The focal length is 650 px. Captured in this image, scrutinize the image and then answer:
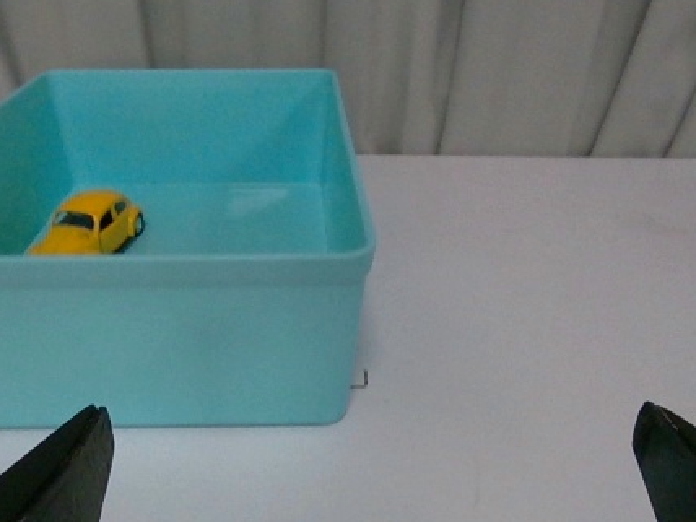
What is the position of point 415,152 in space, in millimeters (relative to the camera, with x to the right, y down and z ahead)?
(65, -106, 643)

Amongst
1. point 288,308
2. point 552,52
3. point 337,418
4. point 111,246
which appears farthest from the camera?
point 552,52

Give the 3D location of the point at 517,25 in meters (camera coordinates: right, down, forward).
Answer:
(0.147, -0.205, 0.579)

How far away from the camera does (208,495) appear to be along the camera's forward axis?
0.981 ft

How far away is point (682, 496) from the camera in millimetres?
91

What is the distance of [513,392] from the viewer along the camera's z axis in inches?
14.73

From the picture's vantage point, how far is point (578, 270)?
0.51 meters

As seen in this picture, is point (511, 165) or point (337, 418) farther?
point (511, 165)

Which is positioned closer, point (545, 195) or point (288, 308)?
point (288, 308)

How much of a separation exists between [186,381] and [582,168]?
51.1cm

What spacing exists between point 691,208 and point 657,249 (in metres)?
0.10

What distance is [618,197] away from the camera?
62.3cm

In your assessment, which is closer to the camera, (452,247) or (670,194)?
(452,247)

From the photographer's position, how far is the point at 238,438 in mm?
329

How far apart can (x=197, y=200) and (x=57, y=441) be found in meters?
0.51

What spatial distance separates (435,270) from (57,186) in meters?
0.33

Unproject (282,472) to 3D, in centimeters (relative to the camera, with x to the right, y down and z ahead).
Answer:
(-3.2, 10.3, 31.3)

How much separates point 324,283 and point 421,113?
0.39 meters

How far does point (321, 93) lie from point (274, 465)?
34.5cm

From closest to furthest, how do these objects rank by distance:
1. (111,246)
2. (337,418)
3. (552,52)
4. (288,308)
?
(288,308), (337,418), (111,246), (552,52)

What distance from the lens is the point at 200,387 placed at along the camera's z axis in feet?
1.02

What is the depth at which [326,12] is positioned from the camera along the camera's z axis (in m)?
0.57

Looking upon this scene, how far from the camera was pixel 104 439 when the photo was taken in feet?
0.31
